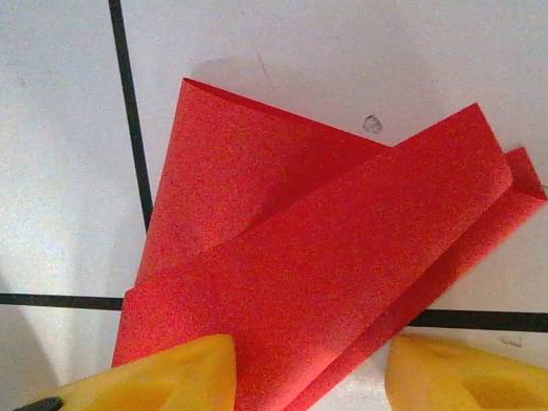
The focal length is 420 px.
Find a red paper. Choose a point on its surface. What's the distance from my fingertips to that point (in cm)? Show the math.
Where the fingertips would meet: pixel (314, 354), depth ≈ 9.3 cm
Red paper: pixel (302, 236), depth ≈ 8.6 cm
Ahead = object depth − fingertip depth = 8.6 − 9.3 = -0.7 cm
Right of the fingertips ≈ -0.3 cm
Down from the fingertips ≈ -2.7 cm
Distance = √(ahead² + right² + down²) = √((-0.7)² + (-0.3)² + (-2.7)²) = 2.8 cm
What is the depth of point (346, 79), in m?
0.086
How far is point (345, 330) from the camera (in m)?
0.082
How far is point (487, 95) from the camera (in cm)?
7.6
